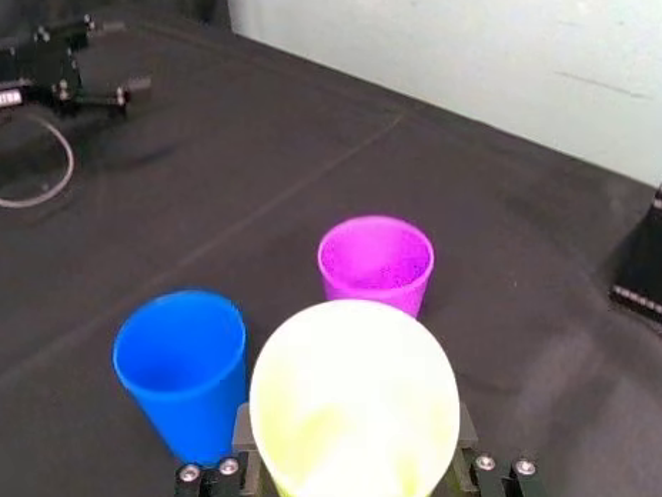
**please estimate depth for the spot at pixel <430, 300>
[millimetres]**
396 millimetres

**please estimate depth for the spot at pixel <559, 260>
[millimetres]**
423 millimetres

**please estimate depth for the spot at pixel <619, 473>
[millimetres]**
299 millimetres

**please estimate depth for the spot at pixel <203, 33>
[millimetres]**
786 millimetres

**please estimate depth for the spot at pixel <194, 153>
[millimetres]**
550 millimetres

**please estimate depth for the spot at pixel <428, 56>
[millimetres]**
914 millimetres

